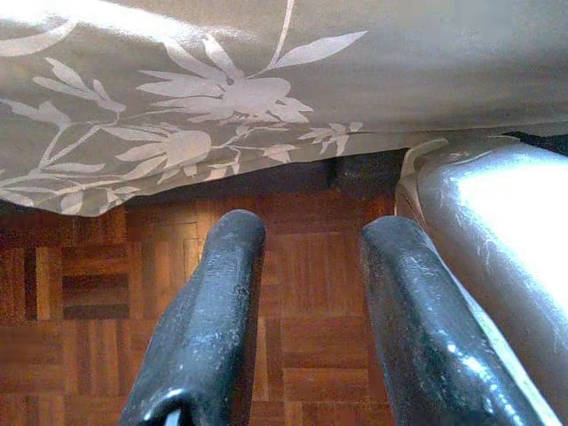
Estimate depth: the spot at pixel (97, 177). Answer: It's roughly 29.2 centimetres from the lens.
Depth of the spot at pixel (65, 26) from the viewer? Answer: It's about 16.2 centimetres away.
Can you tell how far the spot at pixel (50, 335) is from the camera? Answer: Around 67.8 centimetres.
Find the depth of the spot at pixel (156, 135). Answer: Its depth is about 25.5 centimetres.
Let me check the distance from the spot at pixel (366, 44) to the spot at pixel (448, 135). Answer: Just about 13.0 centimetres.
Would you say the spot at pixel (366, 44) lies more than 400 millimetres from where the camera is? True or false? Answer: False.
